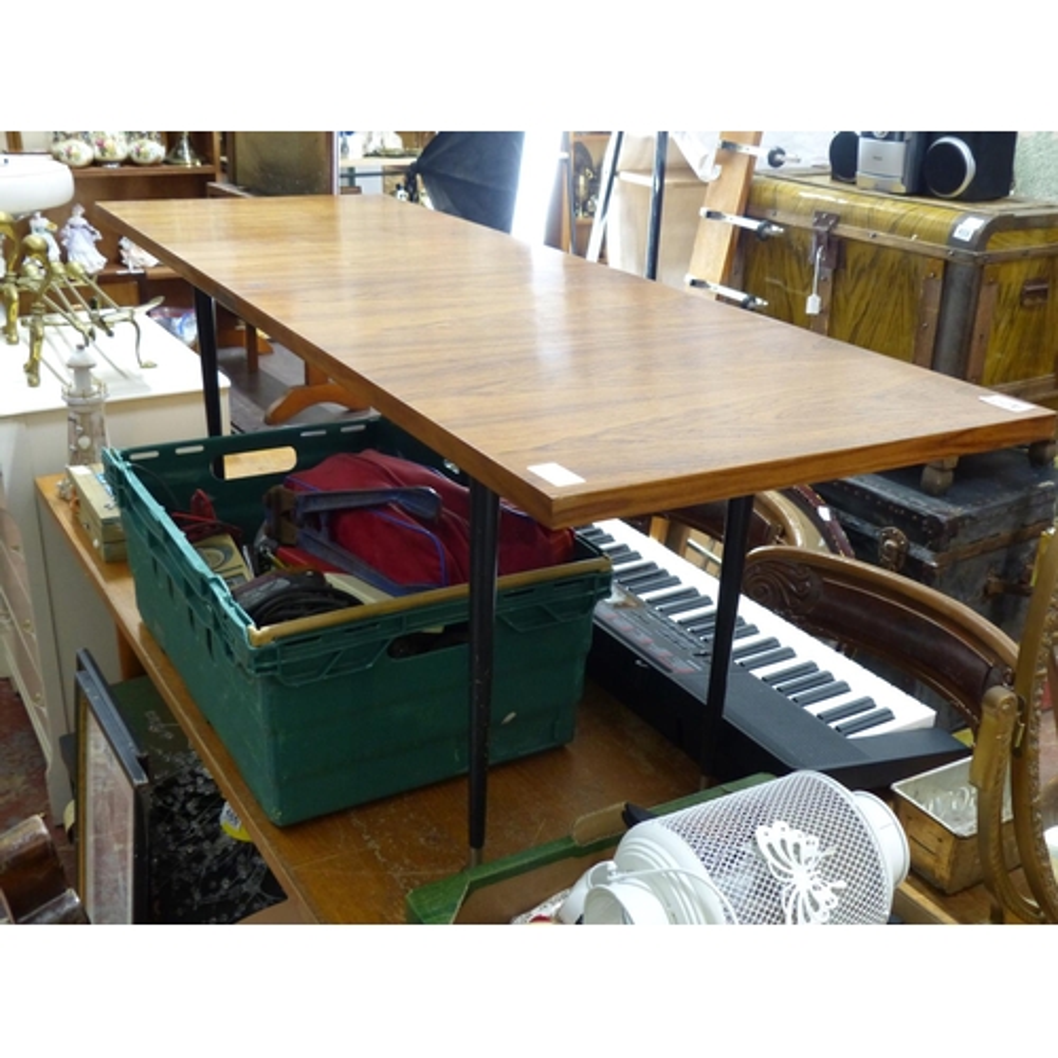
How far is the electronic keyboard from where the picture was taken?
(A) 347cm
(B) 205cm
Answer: B
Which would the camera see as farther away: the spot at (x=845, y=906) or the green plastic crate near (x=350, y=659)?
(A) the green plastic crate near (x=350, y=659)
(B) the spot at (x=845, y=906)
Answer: A
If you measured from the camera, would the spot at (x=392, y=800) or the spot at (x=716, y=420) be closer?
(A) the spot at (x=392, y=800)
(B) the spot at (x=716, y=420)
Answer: B
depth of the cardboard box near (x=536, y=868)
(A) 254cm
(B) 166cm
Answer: B
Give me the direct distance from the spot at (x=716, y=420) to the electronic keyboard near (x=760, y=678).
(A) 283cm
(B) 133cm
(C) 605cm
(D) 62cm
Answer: D
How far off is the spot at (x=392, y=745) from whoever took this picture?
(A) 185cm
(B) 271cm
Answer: A
